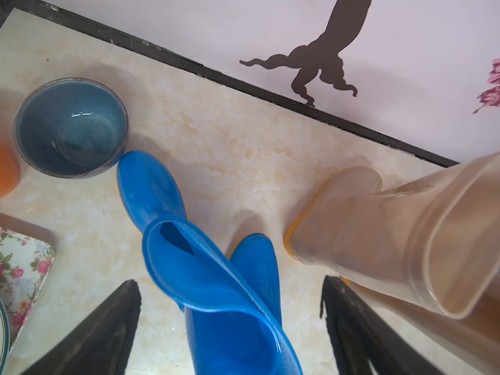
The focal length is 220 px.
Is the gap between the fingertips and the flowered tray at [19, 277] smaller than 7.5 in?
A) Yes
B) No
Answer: B) No
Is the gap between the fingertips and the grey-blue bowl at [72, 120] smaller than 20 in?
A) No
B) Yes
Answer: B) Yes
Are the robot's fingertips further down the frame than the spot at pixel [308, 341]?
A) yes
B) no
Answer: B) no
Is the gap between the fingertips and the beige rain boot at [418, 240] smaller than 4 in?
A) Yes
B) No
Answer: B) No
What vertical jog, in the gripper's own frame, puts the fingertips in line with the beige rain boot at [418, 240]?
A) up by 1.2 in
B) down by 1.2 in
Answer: B) down by 1.2 in
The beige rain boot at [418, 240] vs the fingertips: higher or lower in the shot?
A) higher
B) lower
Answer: A) higher
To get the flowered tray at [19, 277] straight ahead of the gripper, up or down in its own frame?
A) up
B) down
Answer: B) down
